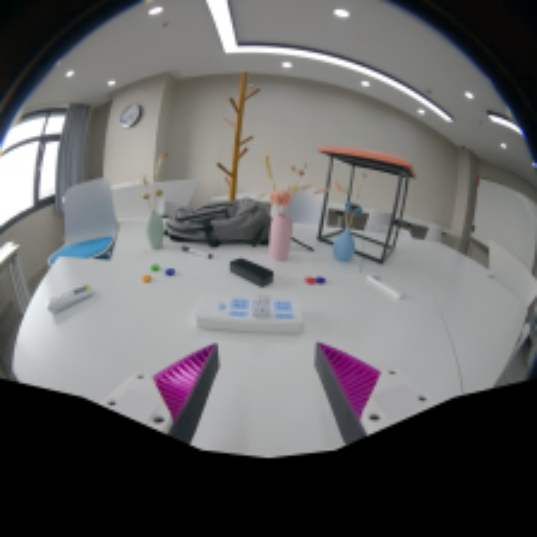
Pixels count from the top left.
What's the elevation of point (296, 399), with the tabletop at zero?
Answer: 0.000 m.
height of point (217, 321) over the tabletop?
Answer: 0.020 m.
